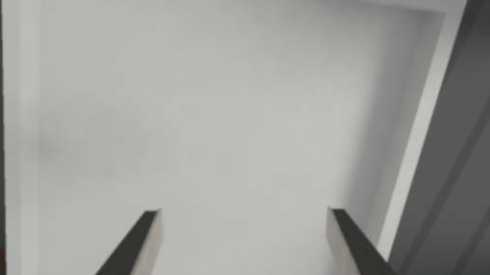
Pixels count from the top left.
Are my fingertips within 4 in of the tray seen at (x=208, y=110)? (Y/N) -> Y
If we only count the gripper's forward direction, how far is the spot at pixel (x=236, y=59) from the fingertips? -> The spot at pixel (x=236, y=59) is 2.7 in ahead.
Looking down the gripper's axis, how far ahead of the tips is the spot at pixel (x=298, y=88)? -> Roughly 2.7 in ahead of the tips.
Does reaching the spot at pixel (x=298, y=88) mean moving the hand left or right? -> For the spot at pixel (x=298, y=88), it's right.
